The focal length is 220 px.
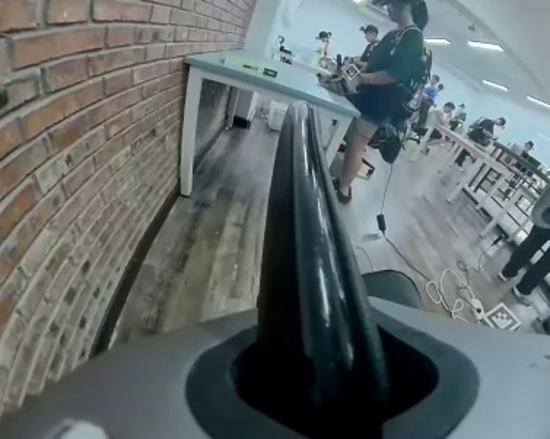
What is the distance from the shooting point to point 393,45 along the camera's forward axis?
2.888ft

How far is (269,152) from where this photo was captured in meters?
1.99

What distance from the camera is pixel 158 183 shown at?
0.97 metres

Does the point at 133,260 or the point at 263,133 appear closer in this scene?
the point at 133,260

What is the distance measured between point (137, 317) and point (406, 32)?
6.015 ft

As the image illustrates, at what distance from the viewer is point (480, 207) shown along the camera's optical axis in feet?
7.92

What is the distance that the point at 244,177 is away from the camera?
160.4 centimetres

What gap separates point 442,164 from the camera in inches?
118.57

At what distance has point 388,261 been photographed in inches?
51.33

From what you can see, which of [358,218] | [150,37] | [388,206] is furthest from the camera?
[388,206]

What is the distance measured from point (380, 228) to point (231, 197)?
1095 millimetres

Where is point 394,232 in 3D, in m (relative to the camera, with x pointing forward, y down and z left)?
(1.552, 0.121, -0.921)

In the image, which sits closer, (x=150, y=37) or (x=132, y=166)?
(x=150, y=37)

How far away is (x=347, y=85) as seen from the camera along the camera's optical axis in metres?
1.12

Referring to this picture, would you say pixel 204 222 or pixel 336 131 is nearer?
pixel 336 131

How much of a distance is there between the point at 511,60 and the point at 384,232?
10.437 ft

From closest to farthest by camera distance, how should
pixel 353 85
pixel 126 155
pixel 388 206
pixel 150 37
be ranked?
pixel 150 37, pixel 126 155, pixel 353 85, pixel 388 206

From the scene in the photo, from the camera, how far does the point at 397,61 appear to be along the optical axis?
35.00 inches

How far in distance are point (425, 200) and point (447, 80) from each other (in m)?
3.36

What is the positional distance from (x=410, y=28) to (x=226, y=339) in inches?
58.50

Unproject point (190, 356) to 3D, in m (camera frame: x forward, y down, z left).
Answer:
(0.069, 0.045, 0.029)

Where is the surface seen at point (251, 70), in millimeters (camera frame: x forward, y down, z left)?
(846, -638, 128)

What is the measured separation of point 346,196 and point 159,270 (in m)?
1.34
